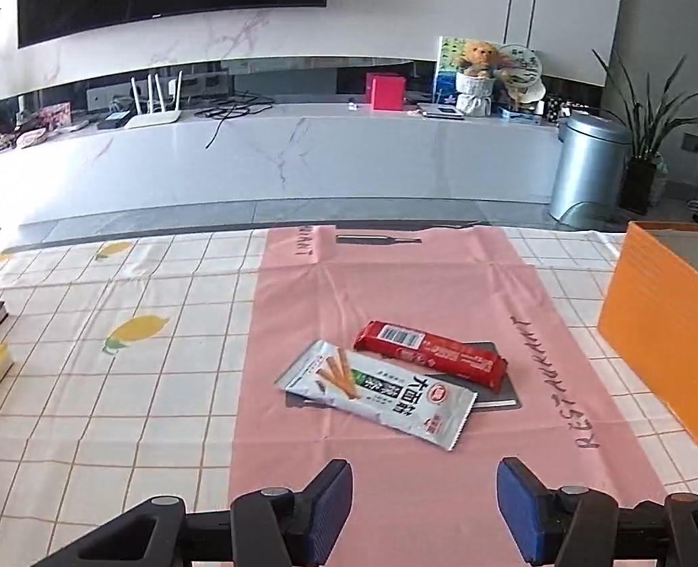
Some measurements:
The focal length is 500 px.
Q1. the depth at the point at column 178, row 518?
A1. I'd say 8.6 centimeters.

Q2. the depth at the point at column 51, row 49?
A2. I'd say 160.3 centimeters.

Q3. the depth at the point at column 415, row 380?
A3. I'd say 36.2 centimeters.

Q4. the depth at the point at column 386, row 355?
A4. I'd say 40.0 centimeters.

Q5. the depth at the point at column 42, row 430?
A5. I'd say 32.1 centimeters.

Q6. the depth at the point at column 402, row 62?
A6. I'd say 183.8 centimeters.

